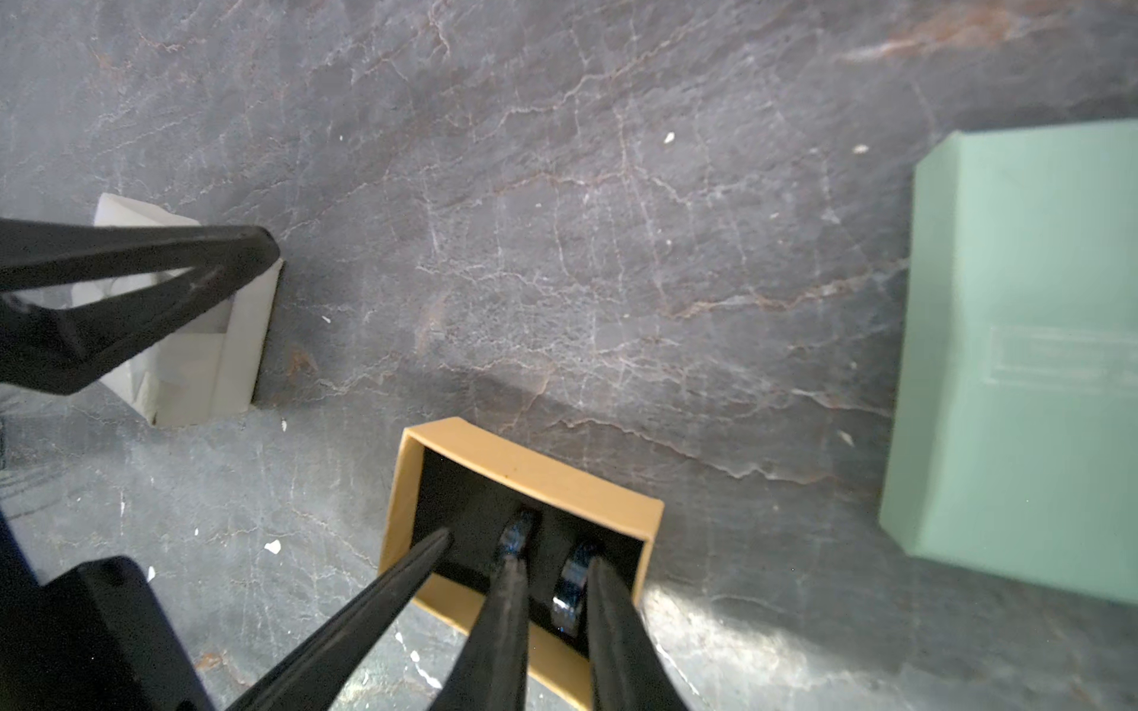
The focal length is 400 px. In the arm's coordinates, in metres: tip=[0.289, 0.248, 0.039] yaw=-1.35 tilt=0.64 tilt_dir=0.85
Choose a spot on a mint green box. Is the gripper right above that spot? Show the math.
Mint green box: pixel (1009, 497)
Spot straight below the gripper: (574, 564)
Offset right in the image: about 0.086 m
Offset up in the image: about 0.026 m
Image right, in the arm's axes = (cos(yaw), sin(yaw)) = (cos(-1.35), sin(-1.35)) = (0.219, -0.976)
Image up, in the arm's axes = (-sin(yaw), cos(yaw)) = (0.976, 0.219)
Move = offset right * image right + offset up * image up = 0.086 * (0.219, -0.976) + 0.026 * (0.976, 0.219) = (0.044, -0.078) m
New position = tip + move = (0.289, 0.248) + (0.044, -0.078) = (0.333, 0.170) m
Length of the move = sqrt(0.044^2 + (-0.078)^2) = 0.090 m
Lined up (within 0.02 m)? 0.090 >= 0.02, so no
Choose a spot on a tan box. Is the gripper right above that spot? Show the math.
Tan box: pixel (626, 512)
Spot straight below the gripper: (574, 564)
Offset right in the image: about 0.013 m
Offset up in the image: about 0.013 m
Image right, in the arm's axes = (cos(yaw), sin(yaw)) = (cos(-1.35), sin(-1.35)) = (0.219, -0.976)
Image up, in the arm's axes = (-sin(yaw), cos(yaw)) = (0.976, 0.219)
Move = offset right * image right + offset up * image up = 0.013 * (0.219, -0.976) + 0.013 * (0.976, 0.219) = (0.016, -0.010) m
New position = tip + move = (0.289, 0.248) + (0.016, -0.010) = (0.305, 0.238) m
Length of the move = sqrt(0.016^2 + (-0.010)^2) = 0.019 m
Lined up (within 0.02 m)? 0.019 < 0.02, so yes
